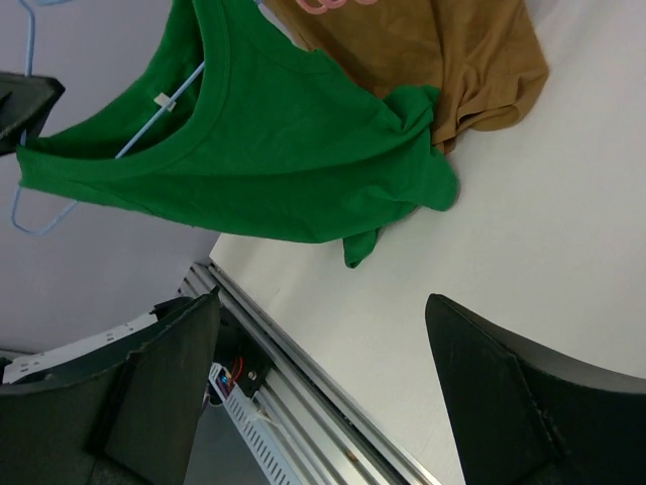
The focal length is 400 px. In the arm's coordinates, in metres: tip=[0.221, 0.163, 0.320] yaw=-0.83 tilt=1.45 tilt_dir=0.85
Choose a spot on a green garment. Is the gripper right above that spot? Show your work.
Green garment: at (275, 149)
Spot straight below the gripper: (553, 400)
Gap right in the image ≈ -0.147 m
Gap up in the image ≈ 0.240 m
Image right, in the arm's axes = (cos(yaw), sin(yaw)) = (cos(-0.83), sin(-0.83)) = (0.675, -0.738)
Image up, in the arm's axes = (-sin(yaw), cos(yaw)) = (0.738, 0.675)
Move = gap right × image right + gap up × image up = -0.147 × (0.675, -0.738) + 0.240 × (0.738, 0.675) = (0.078, 0.270) m
Target = tip + move = (0.221, 0.163) + (0.078, 0.270) = (0.299, 0.433) m
Length of the move = √(0.078² + 0.270²) = 0.281 m
Lined up (within 0.02 m)? 0.281 ≥ 0.02, so no
